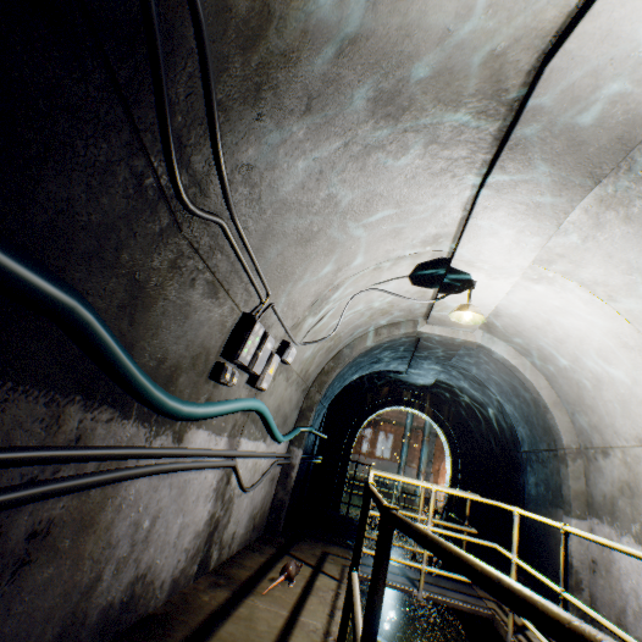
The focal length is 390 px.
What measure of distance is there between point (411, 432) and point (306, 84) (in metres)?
27.4

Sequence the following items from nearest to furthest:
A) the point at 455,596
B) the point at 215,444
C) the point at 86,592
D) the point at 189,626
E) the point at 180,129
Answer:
the point at 180,129
the point at 86,592
the point at 189,626
the point at 215,444
the point at 455,596

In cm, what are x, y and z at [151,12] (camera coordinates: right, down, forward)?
(-47, -86, 106)

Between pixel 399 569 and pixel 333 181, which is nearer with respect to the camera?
pixel 333 181

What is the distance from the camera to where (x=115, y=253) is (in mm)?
1581

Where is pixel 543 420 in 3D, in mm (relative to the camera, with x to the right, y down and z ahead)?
(4036, 1780, 6985)

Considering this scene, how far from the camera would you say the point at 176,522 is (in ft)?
10.5

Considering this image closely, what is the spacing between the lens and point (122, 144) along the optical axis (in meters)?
1.31

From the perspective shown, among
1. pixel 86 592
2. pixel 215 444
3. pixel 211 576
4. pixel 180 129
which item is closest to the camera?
pixel 180 129

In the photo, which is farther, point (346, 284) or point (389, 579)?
point (389, 579)

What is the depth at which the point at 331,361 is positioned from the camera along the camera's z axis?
685 cm

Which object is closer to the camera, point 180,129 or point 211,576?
point 180,129

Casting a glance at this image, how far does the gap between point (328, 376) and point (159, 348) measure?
469 cm

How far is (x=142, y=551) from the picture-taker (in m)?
2.78

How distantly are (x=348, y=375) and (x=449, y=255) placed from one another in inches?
198

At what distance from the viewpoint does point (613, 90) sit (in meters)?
2.19

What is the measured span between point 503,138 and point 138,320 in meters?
2.82

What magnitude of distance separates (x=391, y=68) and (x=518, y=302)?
4.03 metres

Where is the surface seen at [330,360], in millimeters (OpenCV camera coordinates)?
(175, 670, 6859)

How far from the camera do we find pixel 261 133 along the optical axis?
2.05m

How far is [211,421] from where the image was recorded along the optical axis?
3.38 metres

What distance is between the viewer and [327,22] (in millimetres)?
1684

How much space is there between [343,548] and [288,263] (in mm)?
5095
